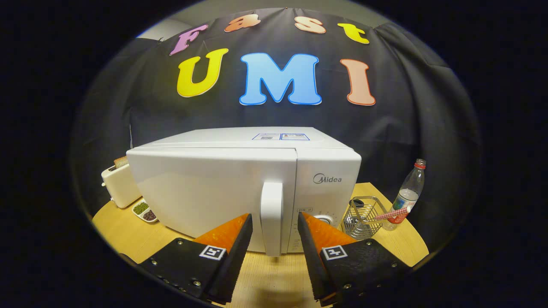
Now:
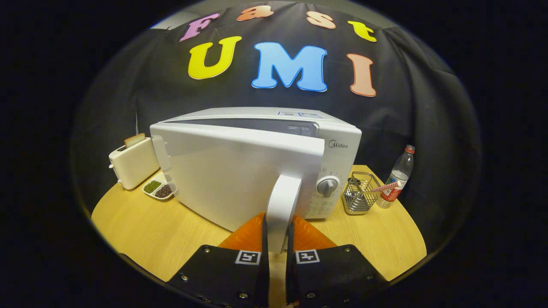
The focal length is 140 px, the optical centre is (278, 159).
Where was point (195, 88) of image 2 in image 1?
[184, 106]
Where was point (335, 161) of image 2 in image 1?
[326, 199]
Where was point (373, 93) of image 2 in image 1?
[372, 101]
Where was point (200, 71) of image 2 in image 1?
[188, 88]
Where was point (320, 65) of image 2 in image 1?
[313, 75]
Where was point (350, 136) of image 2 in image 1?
[345, 165]
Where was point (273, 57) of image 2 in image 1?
[261, 70]
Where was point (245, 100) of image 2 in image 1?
[233, 119]
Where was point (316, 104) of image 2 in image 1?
[309, 119]
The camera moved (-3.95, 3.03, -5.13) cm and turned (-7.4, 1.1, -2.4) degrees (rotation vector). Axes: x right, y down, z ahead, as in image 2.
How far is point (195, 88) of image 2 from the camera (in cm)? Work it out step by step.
In image 1: (184, 106)
Lens distortion: too large to triangulate
Depth ≈ 53.7 cm
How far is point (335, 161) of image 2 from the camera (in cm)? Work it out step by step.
In image 1: (326, 199)
Lens distortion: too large to triangulate
Depth ≈ 19.8 cm
